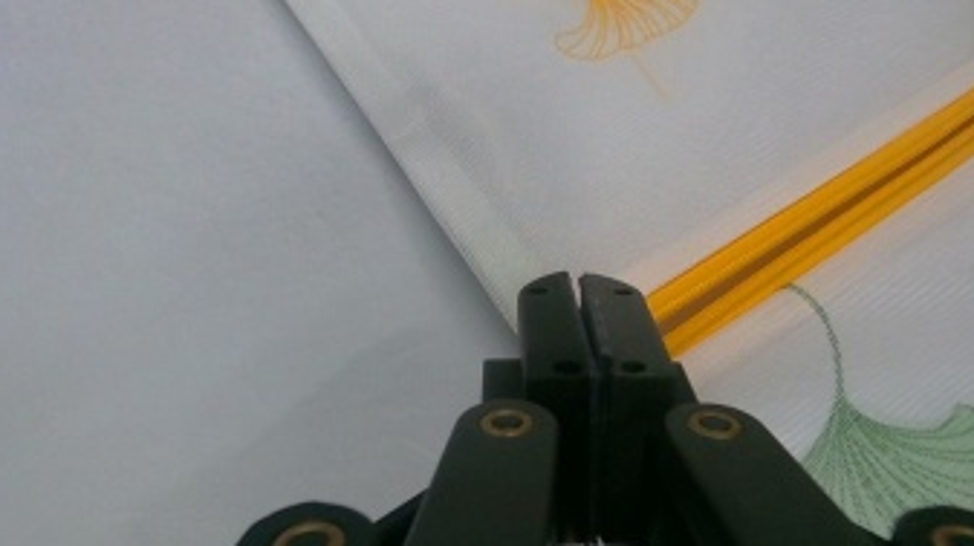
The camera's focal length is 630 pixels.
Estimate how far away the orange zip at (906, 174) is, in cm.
15.8
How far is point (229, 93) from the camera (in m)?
0.149
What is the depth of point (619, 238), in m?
0.144
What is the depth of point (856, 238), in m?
0.148
